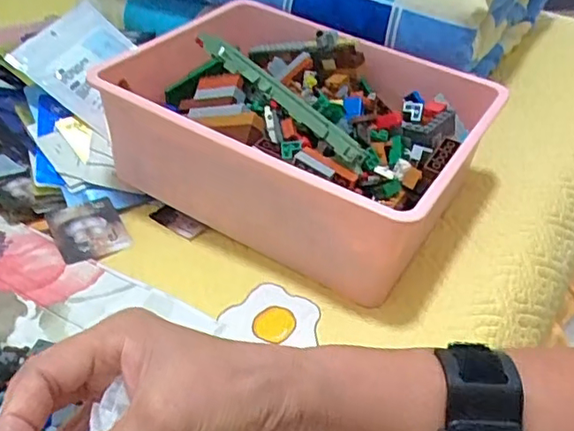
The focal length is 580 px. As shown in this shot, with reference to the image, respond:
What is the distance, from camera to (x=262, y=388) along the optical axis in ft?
0.83

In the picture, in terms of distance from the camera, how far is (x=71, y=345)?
262mm

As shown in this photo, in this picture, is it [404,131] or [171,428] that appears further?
[404,131]

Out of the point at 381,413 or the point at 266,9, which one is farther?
the point at 266,9

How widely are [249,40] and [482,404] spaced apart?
0.48 meters

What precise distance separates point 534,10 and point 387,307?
0.63 meters

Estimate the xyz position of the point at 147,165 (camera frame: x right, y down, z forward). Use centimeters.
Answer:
(-12.3, -4.4, 51.5)

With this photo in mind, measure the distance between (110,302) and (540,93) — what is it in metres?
0.61

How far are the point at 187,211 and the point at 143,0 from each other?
35.9 cm

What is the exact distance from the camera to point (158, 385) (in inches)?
9.61

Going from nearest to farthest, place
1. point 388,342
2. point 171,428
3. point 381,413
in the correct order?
1. point 171,428
2. point 381,413
3. point 388,342

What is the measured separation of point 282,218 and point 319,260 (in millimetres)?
45

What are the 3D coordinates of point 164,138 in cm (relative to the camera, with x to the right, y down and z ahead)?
(-10.0, -6.3, 47.6)

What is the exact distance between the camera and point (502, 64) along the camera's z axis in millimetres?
825

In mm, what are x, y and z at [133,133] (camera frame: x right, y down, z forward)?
(-130, -70, 497)

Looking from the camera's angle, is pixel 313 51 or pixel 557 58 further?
pixel 557 58

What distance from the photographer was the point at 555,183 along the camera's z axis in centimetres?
60.7

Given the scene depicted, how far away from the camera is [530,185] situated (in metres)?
0.59

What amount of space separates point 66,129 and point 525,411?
47.4 centimetres

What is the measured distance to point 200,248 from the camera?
0.51 metres

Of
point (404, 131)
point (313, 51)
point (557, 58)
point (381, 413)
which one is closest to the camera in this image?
point (381, 413)

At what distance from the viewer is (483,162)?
1.996 ft

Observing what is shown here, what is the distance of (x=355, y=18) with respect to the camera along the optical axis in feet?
2.14
